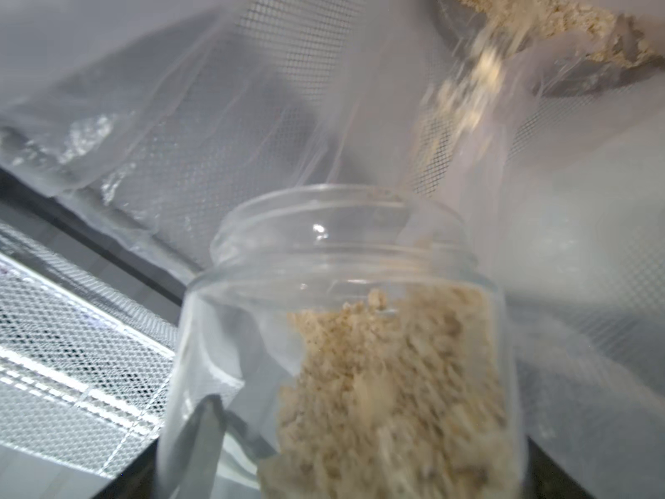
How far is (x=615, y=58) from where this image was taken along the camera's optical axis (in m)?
0.191

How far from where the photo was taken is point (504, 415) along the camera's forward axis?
13.4 centimetres

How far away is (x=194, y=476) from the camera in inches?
3.02

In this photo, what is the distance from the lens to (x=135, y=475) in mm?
64

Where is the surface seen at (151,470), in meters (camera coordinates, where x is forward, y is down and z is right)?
(0.065, 0.047, -0.041)

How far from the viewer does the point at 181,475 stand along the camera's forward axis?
0.074 metres

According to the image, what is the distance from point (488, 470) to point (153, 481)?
0.251ft

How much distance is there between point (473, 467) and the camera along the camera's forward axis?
0.207ft

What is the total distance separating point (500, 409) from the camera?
13.5cm

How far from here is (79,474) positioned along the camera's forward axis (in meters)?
0.334

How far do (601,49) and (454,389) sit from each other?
10.60 inches

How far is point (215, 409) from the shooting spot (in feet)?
0.299

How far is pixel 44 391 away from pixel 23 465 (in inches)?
3.17

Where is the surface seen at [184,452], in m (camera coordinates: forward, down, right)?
(0.075, 0.051, -0.039)

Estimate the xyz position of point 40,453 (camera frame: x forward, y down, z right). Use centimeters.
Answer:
(31.0, 20.6, -31.5)
